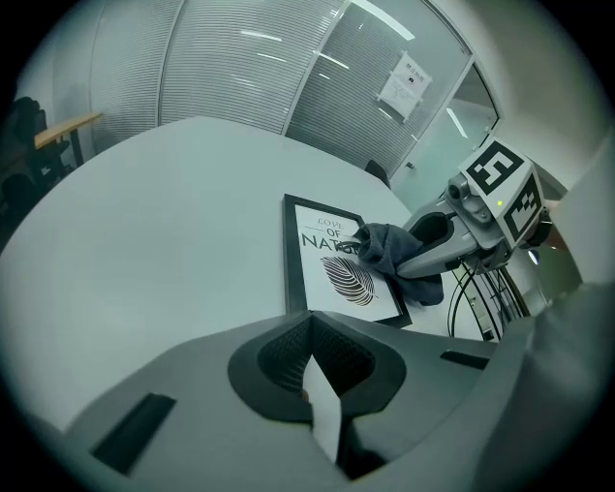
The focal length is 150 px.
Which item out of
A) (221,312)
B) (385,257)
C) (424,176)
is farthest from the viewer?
(424,176)

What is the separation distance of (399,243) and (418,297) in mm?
96

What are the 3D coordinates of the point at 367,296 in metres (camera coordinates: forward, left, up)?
(0.154, -0.068, -0.058)

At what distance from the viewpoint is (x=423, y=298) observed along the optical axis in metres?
0.168

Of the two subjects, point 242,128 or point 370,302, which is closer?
point 370,302

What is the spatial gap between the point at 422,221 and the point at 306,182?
0.744 feet

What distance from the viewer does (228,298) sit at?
0.102 meters

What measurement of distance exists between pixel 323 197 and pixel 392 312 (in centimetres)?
22.7

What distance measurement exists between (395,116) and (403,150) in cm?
35.3

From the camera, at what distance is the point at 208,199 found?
156 mm

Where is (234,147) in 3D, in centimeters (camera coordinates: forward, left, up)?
(28.8, 17.4, 23.3)

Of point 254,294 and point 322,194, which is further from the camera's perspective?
point 322,194

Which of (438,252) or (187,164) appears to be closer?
(438,252)

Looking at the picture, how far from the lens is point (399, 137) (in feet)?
3.323

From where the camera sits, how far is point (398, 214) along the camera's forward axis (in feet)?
1.468

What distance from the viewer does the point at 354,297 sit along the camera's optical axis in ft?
0.482

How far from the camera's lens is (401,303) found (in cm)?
16.9

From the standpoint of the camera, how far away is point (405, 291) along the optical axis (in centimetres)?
17.7

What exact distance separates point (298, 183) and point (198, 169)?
0.593 feet

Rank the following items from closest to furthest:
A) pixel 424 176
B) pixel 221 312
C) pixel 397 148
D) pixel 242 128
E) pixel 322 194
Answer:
pixel 221 312, pixel 322 194, pixel 242 128, pixel 397 148, pixel 424 176

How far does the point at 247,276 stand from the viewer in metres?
0.120

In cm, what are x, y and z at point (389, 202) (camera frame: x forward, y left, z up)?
(49.6, -31.0, 16.2)

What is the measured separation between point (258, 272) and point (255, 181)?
0.540 ft
